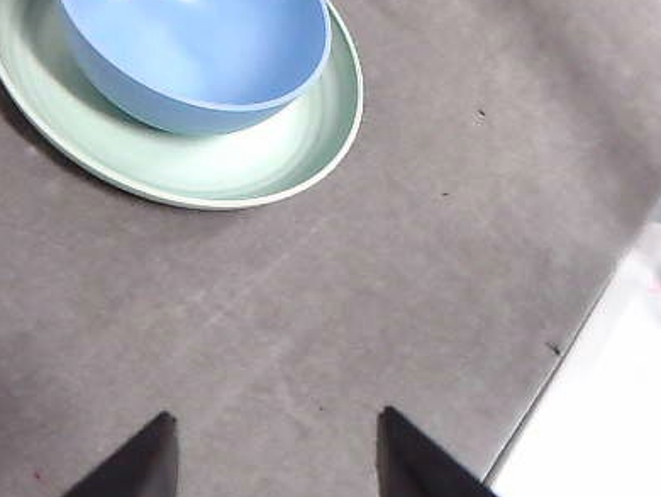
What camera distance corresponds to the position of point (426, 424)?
377mm

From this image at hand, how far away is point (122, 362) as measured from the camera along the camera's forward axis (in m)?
0.32

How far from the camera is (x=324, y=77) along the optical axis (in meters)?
0.44

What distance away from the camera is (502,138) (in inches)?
19.75

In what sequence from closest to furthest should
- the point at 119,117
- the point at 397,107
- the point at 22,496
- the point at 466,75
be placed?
the point at 22,496
the point at 119,117
the point at 397,107
the point at 466,75

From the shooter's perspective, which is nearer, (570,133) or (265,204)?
(265,204)

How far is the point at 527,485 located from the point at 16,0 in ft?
1.13

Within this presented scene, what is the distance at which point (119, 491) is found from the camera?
9.3 centimetres

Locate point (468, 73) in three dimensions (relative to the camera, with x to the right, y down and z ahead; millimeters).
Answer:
(91, -116, 518)

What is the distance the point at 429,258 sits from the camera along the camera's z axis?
42.8 centimetres

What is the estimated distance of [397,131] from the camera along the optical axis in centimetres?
46.4

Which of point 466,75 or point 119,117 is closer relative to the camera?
point 119,117

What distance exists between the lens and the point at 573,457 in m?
0.41

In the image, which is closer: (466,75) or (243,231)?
(243,231)

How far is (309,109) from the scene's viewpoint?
0.43 meters

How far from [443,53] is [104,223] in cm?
27.0

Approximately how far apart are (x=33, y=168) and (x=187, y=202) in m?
0.07

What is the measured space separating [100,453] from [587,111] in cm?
41.0

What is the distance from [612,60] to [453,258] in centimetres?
26.4

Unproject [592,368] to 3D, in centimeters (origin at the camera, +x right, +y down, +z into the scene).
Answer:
(14.5, 6.7, 44.1)

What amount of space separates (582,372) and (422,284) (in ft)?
0.34

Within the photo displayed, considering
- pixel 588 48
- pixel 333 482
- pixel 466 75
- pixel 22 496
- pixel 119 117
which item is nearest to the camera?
pixel 22 496

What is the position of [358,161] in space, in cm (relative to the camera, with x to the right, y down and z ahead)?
(1.6, -4.9, 43.9)
